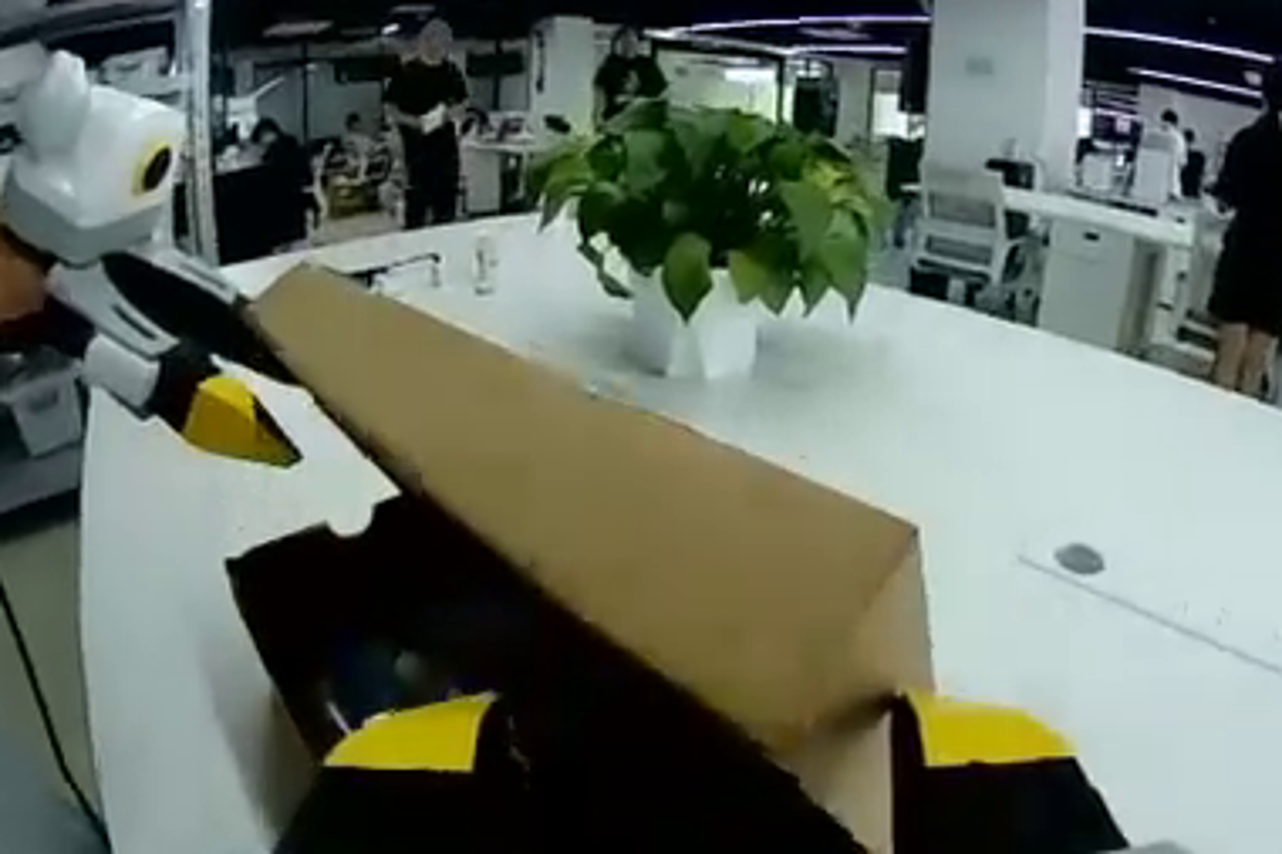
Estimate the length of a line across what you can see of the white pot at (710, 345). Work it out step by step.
Physical span ≈ 13.9 cm
Edges: (631, 330), (755, 325)
Span in pixels = √((755 − 631)² + (330 − 325)²) = 124 px
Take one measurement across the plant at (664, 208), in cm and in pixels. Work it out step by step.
Physical span ≈ 34.2 cm
Edges: (542, 193), (873, 236)
Span in pixels = √((873 − 542)² + (236 − 193)²) = 334 px
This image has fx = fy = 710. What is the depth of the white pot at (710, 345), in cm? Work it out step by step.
Depth = focal length × physical span ÷ span in pixels = 710 × 13.9 ÷ 124 = 79.6 cm
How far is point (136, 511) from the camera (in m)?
0.465
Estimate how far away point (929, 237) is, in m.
3.323
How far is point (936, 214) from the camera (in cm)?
328.7
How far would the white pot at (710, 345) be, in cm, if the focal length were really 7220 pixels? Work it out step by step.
Depth = focal length × physical span ÷ span in pixels = 7220 × 13.9 ÷ 124 = 809.3 cm
